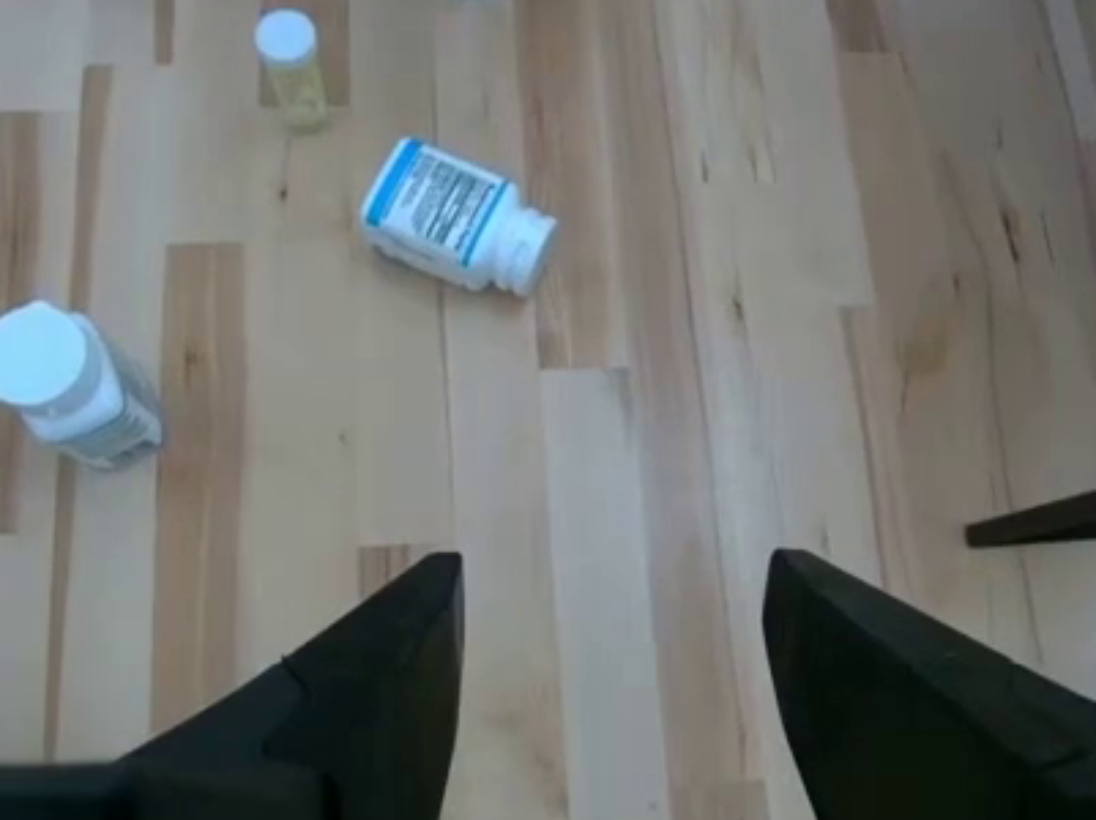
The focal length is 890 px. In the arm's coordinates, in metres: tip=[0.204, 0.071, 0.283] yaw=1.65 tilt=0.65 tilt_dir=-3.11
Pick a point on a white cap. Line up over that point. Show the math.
White cap: pixel (36, 353)
Spot straight below the gripper: (542, 671)
Gap right in the image ≈ -0.192 m
Gap up in the image ≈ 0.110 m
Image right, in the arm's axes = (cos(yaw), sin(yaw)) = (cos(1.65), sin(1.65)) = (-0.079, 0.997)
Image up, in the arm's axes = (-sin(yaw), cos(yaw)) = (-0.997, -0.079)
Move = gap right × image right + gap up × image up = -0.192 × (-0.079, 0.997) + 0.110 × (-0.997, -0.079) = (-0.095, -0.200) m
Target = tip + move = (0.204, 0.071) + (-0.095, -0.200) = (0.109, -0.129) m
Distance to move = √((-0.095)² + (-0.200)²) = 0.221 m
Lined up before moving (within 0.02 m)? 0.221 ≥ 0.02, so no
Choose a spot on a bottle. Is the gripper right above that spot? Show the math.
Bottle: pixel (449, 220)
Spot straight below the gripper: (542, 671)
Gap right in the image ≈ -0.045 m
Gap up in the image ≈ 0.196 m
Image right, in the arm's axes = (cos(yaw), sin(yaw)) = (cos(1.65), sin(1.65)) = (-0.079, 0.997)
Image up, in the arm's axes = (-sin(yaw), cos(yaw)) = (-0.997, -0.079)
Move = gap right × image right + gap up × image up = -0.045 × (-0.079, 0.997) + 0.196 × (-0.997, -0.079) = (-0.192, -0.060) m
Target = tip + move = (0.204, 0.071) + (-0.192, -0.060) = (0.012, 0.011) m
Distance to move = √((-0.192)² + (-0.060)²) = 0.201 m
Lined up (within 0.02 m)? 0.201 ≥ 0.02, so no
